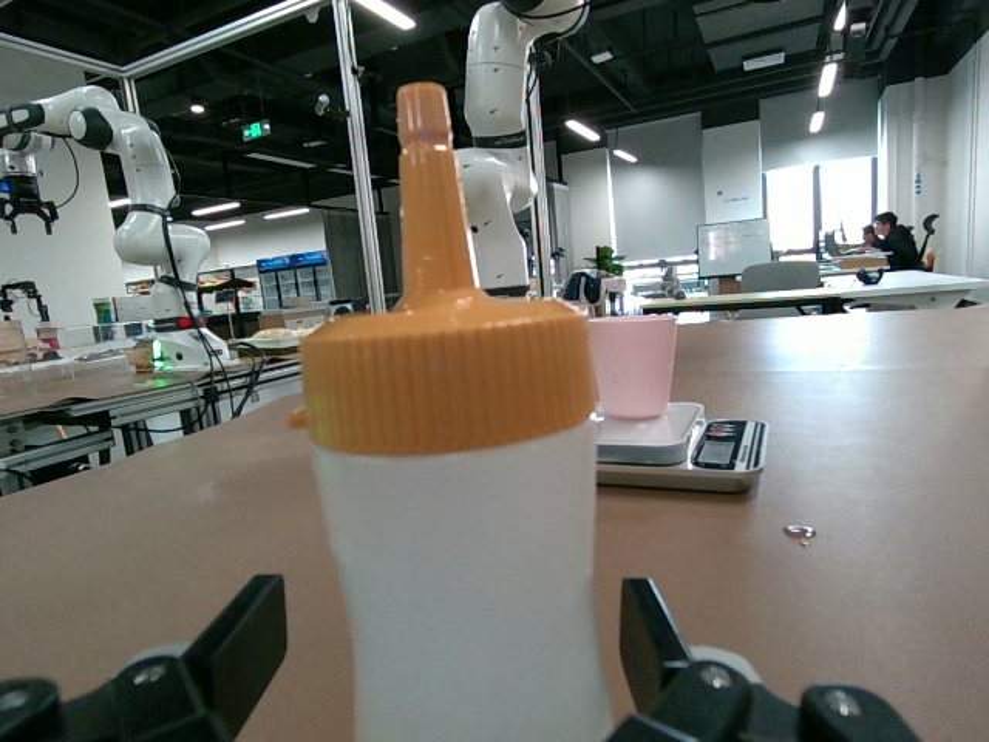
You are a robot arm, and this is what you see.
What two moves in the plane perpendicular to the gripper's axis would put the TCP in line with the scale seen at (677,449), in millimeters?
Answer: The in-plane displacement from the gripper axis to the scale seen at (677,449) amounts to 144 mm to the right and 26 mm down.
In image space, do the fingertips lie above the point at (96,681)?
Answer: Yes.
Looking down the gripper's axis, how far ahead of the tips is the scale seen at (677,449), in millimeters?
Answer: I'd say 269 mm.
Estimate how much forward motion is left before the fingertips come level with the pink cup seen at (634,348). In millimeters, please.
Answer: About 327 mm, forward only.
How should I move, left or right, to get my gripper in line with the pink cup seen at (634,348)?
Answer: Should be right.
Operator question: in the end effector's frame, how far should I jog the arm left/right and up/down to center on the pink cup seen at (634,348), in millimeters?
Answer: Move the gripper 124 mm to the right and 43 mm up.
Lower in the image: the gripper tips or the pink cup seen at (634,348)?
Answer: In the image, the gripper tips appear lower than the pink cup seen at (634,348).
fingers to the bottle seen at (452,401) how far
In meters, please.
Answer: I'd put it at 0.095 m.
